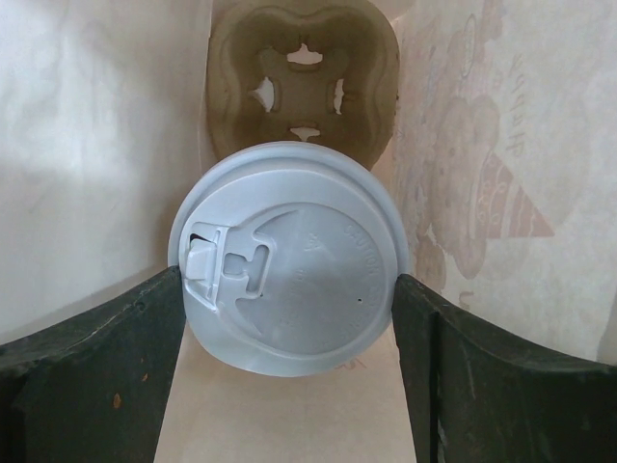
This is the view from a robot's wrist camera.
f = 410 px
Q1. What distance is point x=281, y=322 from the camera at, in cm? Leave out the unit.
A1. 14.6

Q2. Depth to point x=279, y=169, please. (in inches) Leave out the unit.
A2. 5.2

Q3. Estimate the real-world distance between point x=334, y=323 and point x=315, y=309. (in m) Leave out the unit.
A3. 0.008

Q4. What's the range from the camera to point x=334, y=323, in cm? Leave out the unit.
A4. 14.5

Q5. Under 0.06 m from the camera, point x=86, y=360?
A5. No.

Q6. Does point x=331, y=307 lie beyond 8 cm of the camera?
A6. Yes.

